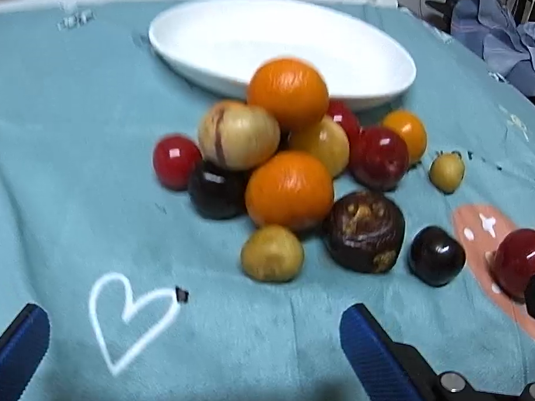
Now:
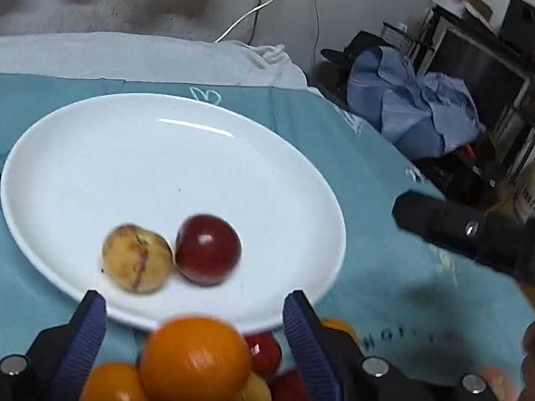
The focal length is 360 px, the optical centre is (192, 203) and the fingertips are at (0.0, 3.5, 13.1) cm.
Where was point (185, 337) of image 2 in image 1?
[279, 66]
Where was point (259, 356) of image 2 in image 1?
[341, 120]
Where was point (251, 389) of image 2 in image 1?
[331, 130]
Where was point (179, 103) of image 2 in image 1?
[284, 4]
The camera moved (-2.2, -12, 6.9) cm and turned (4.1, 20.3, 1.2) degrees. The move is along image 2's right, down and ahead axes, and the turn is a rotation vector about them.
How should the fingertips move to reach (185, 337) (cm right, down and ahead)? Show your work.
In image 1: (279, 66)
Lens distortion: too large to triangulate
Depth ~ 13.0 cm
Right of the camera ~ -0.3 cm
Down from the camera ~ 5.1 cm
From the fingertips = (right, down, depth) - fingertips = (-0.3, 5.1, 13.0) - (0.0, 3.5, 13.1) = (-0.3, 1.6, -0.1) cm
If I closed now, would that point be between the fingertips? maybe
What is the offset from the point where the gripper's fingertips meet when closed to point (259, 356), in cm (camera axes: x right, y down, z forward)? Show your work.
In image 1: (341, 120)
Lens distortion: too large to triangulate
Depth ~ 17.3 cm
Right of the camera ~ 3.5 cm
Down from the camera ~ 8.0 cm
From the fingertips = (right, down, depth) - fingertips = (3.5, 8.0, 17.3) - (0.0, 3.5, 13.1) = (3.5, 4.5, 4.2) cm
If I closed now, would that point be between the fingertips? no
